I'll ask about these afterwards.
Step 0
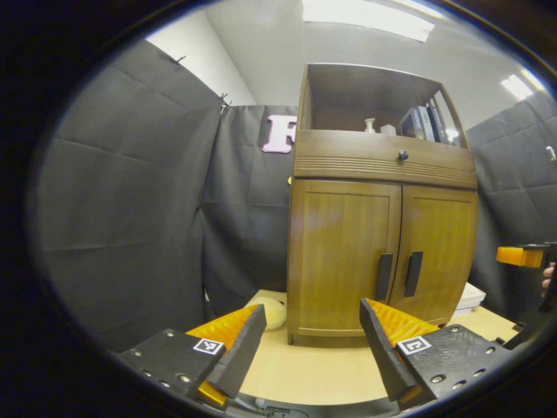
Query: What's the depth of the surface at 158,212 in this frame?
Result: about 735 mm
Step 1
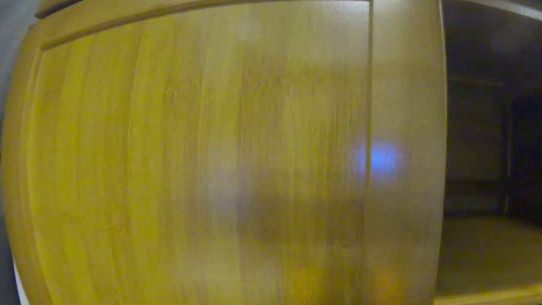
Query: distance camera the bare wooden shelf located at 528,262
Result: about 209 mm
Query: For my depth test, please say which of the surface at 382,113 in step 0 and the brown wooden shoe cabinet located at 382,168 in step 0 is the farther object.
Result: the surface at 382,113 in step 0
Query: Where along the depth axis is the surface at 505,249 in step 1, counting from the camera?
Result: about 258 mm
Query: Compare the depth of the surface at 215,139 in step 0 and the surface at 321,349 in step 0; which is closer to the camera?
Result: the surface at 321,349 in step 0
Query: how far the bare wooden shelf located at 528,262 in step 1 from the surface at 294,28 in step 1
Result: about 298 mm
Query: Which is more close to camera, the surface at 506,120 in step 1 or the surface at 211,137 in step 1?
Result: the surface at 211,137 in step 1
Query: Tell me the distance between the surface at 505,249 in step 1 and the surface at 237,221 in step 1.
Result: about 295 mm
